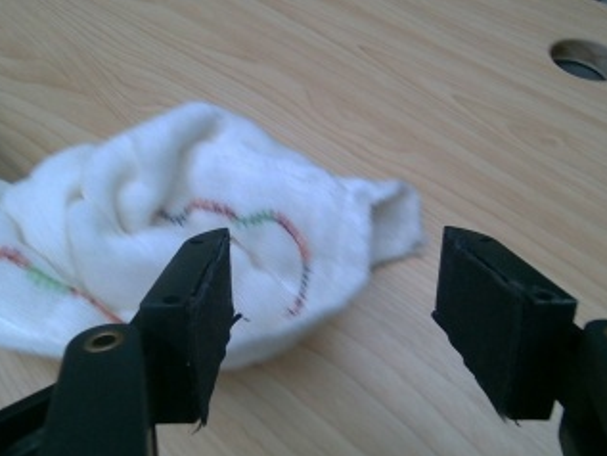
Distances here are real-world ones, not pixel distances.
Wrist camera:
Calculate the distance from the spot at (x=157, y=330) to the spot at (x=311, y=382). 108 millimetres
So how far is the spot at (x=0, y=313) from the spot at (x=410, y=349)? 145 millimetres
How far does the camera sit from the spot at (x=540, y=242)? 203 millimetres
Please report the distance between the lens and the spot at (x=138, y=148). 150 millimetres
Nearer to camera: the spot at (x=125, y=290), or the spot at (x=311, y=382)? the spot at (x=125, y=290)
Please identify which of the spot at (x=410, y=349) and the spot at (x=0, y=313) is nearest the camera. the spot at (x=0, y=313)
